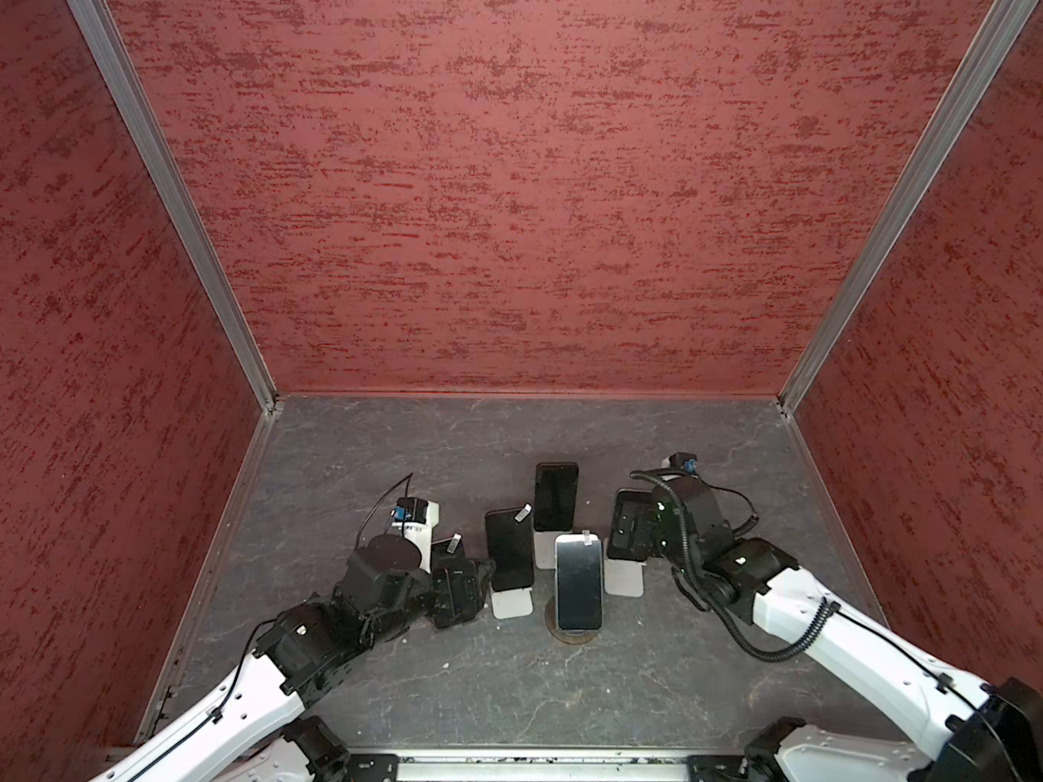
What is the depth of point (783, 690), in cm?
84.4
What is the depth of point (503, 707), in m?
0.825
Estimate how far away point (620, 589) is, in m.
0.930
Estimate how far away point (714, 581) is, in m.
0.580
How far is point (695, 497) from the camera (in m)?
0.615
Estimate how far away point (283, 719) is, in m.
0.498
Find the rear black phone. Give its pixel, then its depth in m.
(555, 482), 1.073 m
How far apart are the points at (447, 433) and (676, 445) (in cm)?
48.9
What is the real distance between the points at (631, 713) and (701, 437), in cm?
59.2
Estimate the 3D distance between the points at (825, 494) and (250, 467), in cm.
121.5
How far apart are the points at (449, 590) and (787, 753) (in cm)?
43.4
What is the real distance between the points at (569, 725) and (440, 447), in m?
0.579
